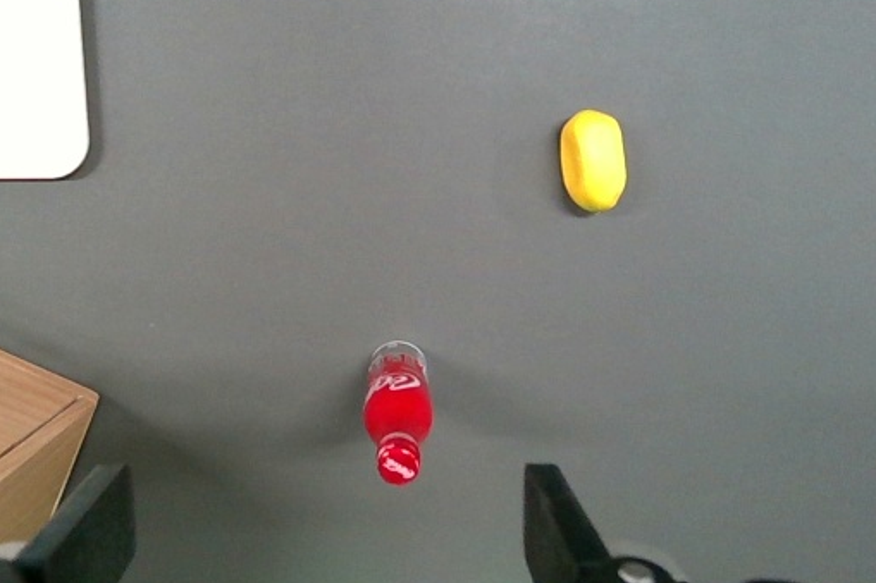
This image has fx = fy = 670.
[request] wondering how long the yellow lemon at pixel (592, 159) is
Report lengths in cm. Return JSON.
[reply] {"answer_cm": 8.2}
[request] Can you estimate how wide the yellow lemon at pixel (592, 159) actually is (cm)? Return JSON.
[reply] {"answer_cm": 4.9}
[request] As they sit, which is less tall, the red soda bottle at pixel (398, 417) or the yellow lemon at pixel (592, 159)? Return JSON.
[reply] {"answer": "yellow lemon"}
